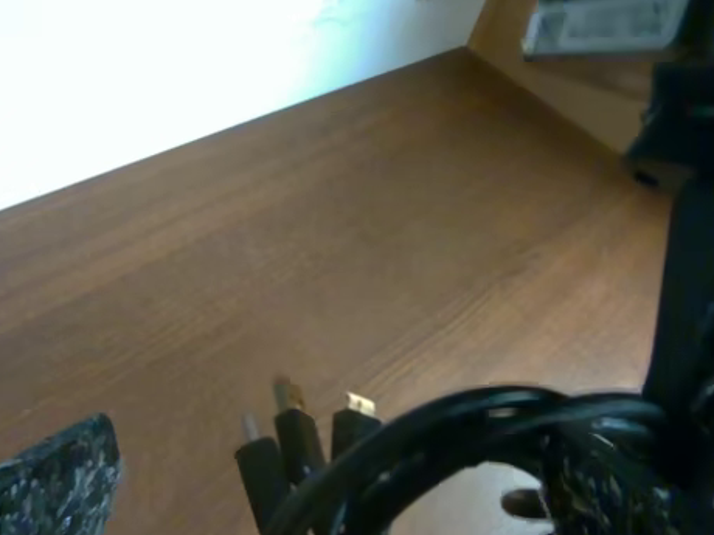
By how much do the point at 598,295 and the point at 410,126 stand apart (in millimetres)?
389

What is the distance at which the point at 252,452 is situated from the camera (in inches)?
4.92

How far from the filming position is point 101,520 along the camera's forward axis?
0.088 metres

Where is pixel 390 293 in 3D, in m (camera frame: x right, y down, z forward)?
(0.040, 0.032, 0.612)

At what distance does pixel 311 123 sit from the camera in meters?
0.777

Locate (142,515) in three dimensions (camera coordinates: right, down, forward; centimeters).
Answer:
(-17.7, 20.4, 40.6)

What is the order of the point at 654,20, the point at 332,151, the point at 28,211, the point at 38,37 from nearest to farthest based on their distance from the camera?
the point at 654,20 → the point at 38,37 → the point at 28,211 → the point at 332,151

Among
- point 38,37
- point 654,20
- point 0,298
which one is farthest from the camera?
point 0,298

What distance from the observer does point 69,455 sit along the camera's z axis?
0.076 m

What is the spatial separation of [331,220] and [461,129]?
1.140 ft

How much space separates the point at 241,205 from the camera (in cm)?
63.8

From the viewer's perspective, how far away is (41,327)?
47.8cm

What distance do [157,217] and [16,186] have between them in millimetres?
151

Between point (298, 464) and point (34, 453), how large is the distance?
0.218 ft

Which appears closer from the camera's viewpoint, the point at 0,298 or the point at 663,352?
the point at 663,352

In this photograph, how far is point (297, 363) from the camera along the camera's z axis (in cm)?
52.4

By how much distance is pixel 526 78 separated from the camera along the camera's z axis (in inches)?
39.93

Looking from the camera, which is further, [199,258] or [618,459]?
[199,258]

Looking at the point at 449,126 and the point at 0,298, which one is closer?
the point at 0,298

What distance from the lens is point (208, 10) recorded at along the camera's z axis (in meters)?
0.564

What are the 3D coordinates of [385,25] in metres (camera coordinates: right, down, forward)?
(0.046, -0.394, 0.820)

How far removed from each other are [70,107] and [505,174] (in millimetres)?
621

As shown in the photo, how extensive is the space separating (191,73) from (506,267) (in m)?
0.477
